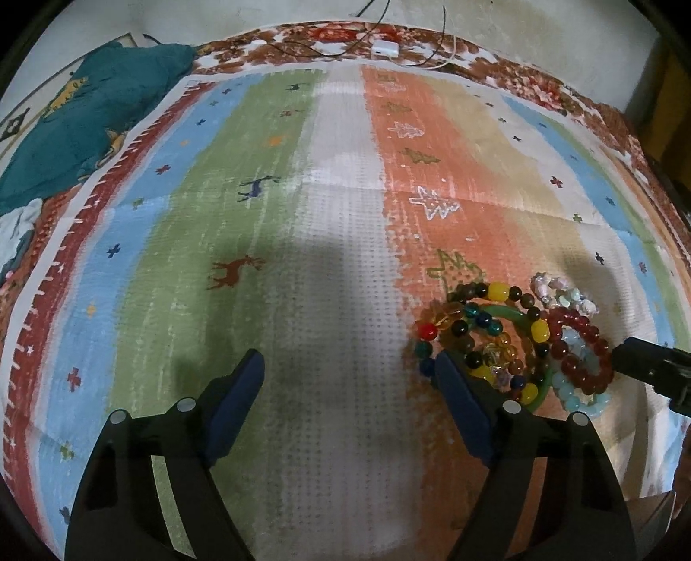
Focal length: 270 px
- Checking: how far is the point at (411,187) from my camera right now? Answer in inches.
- About 8.2 inches
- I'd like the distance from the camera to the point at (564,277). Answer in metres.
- About 0.171 metres
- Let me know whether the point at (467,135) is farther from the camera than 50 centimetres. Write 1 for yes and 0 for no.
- 0
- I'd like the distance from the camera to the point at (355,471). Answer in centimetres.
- About 10.3 centimetres
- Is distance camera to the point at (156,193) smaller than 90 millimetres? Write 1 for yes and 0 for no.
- 0
